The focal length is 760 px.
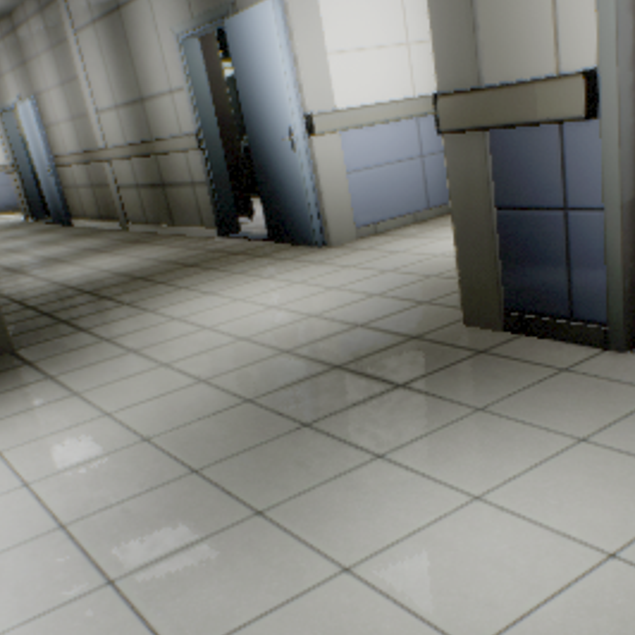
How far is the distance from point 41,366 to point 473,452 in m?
3.16

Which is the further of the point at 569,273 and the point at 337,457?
the point at 569,273

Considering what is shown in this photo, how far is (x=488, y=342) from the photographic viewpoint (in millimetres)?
3721

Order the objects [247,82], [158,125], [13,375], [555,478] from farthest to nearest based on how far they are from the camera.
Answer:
1. [158,125]
2. [247,82]
3. [13,375]
4. [555,478]

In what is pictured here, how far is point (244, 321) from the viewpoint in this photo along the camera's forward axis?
16.6ft

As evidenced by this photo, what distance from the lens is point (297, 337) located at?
443 centimetres

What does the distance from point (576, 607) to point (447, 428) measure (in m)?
1.17

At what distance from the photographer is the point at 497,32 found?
3442 millimetres

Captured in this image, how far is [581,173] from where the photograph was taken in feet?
10.6

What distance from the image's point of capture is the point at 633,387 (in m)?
2.86

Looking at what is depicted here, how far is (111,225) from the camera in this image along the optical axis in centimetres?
1235

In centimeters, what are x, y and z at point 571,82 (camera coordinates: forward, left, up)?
(311, -102, 91)

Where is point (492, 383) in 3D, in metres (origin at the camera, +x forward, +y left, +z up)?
(3.18, -0.75, -0.29)

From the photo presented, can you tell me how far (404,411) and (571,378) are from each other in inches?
27.9

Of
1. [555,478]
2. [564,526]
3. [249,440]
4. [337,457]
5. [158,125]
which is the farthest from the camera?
[158,125]

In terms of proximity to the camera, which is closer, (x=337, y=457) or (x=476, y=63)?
(x=337, y=457)

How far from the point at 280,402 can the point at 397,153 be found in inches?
183

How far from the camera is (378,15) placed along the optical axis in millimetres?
7279

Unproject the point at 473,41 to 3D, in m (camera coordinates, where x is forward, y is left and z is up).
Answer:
(3.53, -0.71, 1.18)

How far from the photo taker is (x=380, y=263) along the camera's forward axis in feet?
20.0

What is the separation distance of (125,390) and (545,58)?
2532 millimetres

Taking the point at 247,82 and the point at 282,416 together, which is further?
the point at 247,82

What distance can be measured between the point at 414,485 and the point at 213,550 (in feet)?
2.19
